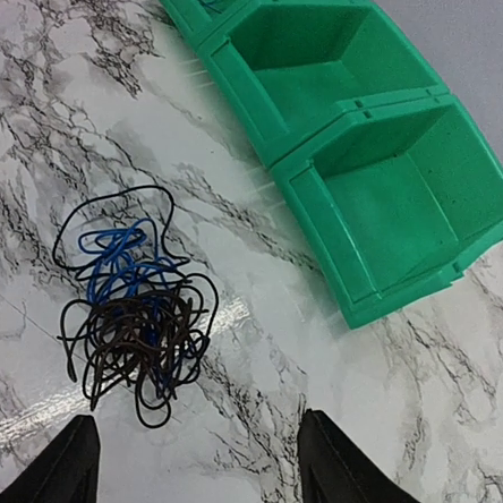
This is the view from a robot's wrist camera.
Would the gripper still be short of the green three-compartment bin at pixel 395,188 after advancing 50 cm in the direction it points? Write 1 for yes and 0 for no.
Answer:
0
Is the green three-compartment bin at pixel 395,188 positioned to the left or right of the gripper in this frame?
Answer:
Right.
